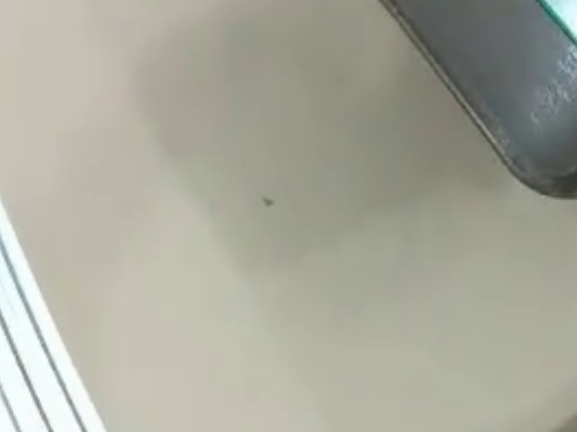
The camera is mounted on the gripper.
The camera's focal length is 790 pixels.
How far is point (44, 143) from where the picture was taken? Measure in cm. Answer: 62.6 cm
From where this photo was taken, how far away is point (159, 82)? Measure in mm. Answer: 629 mm
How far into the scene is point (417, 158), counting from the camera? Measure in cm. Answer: 57.5 cm
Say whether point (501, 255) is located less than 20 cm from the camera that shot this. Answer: No
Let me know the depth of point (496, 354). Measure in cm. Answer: 51.8 cm
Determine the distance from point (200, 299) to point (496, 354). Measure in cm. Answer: 21.3 cm
